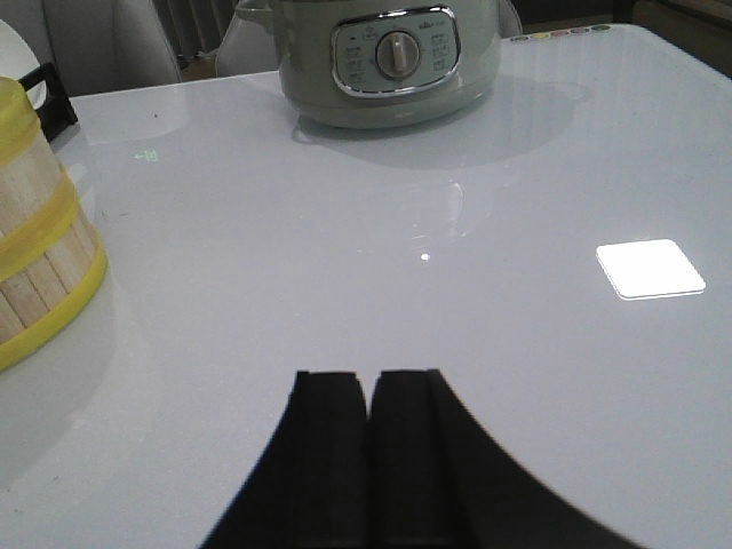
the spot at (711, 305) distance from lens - 0.330 metres
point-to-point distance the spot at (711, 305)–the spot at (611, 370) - 0.083 metres
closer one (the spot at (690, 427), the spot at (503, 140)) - The spot at (690, 427)
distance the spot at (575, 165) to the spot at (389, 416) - 0.439 metres
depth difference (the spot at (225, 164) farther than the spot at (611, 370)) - 0.289 metres
